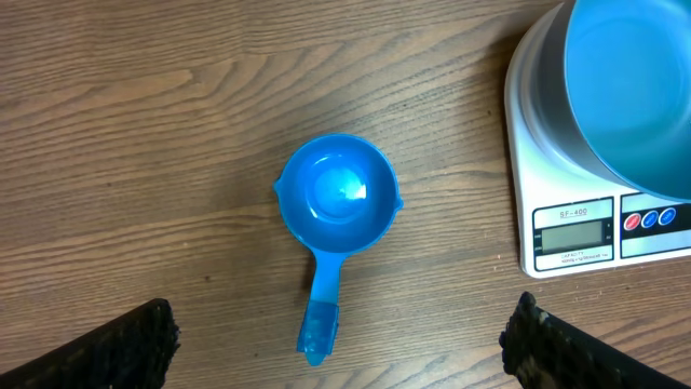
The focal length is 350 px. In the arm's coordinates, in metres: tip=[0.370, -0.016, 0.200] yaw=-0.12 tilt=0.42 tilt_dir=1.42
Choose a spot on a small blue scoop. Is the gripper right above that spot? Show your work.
Small blue scoop: at (335, 216)
Where the gripper would land: (341, 226)
Gap right in the image ≈ -0.005 m
Gap up in the image ≈ 0.007 m
Image right, in the arm's axes = (cos(yaw), sin(yaw)) = (cos(-0.12), sin(-0.12)) = (0.993, -0.120)
Image up, in the arm's axes = (-sin(yaw), cos(yaw)) = (0.120, 0.993)
Move = gap right · image right + gap up · image up = -0.005 · (0.993, -0.120) + 0.007 · (0.120, 0.993) = (-0.004, 0.008) m
New position = tip + move = (0.370, -0.016) + (-0.004, 0.008) = (0.366, -0.008) m
Length of the move = √((-0.004)² + 0.008²) = 0.009 m
Lined up (within 0.02 m)? 0.009 < 0.02, so yes
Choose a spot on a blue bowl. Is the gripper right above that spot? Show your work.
Blue bowl: at (637, 97)
Where the gripper would land: (341, 226)
Gap right in the image ≈ 0.221 m
Gap up in the image ≈ 0.103 m
Image right, in the arm's axes = (cos(yaw), sin(yaw)) = (cos(-0.12), sin(-0.12)) = (0.993, -0.120)
Image up, in the arm's axes = (-sin(yaw), cos(yaw)) = (0.120, 0.993)
Move = gap right · image right + gap up · image up = 0.221 · (0.993, -0.120) + 0.103 · (0.120, 0.993) = (0.232, 0.076) m
New position = tip + move = (0.370, -0.016) + (0.232, 0.076) = (0.602, 0.060) m
Length of the move = √(0.232² + 0.076²) = 0.244 m
Lined up (within 0.02 m)? 0.244 ≥ 0.02, so no
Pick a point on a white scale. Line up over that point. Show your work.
White scale: at (573, 233)
Where the gripper would land: (341, 226)
Gap right in the image ≈ 0.192 m
Gap up in the image ≈ -0.003 m
Image right, in the arm's axes = (cos(yaw), sin(yaw)) = (cos(-0.12), sin(-0.12)) = (0.993, -0.120)
Image up, in the arm's axes = (-sin(yaw), cos(yaw)) = (0.120, 0.993)
Move = gap right · image right + gap up · image up = 0.192 · (0.993, -0.120) + (-0.003) · (0.120, 0.993) = (0.190, -0.026) m
New position = tip + move = (0.370, -0.016) + (0.190, -0.026) = (0.560, -0.042) m
Length of the move = √(0.190² + (-0.026)²) = 0.192 m
Lined up already (within 0.02 m)? 0.192 ≥ 0.02, so no
